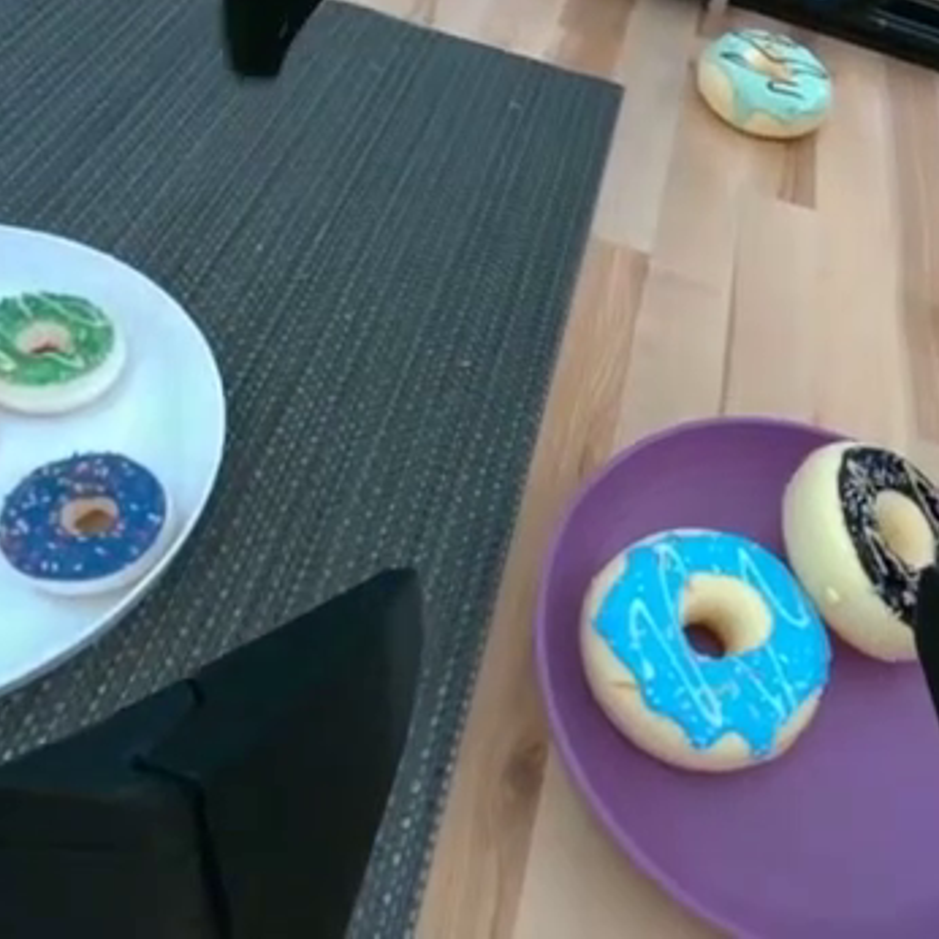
To push the blue-iced donut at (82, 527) off the farther of the photo's left and right edges, which side of it do I poke, right or left?

left

If this image were projected onto a see-through screen, is the blue-iced donut on the left or right for viewers on the projector's side?

left

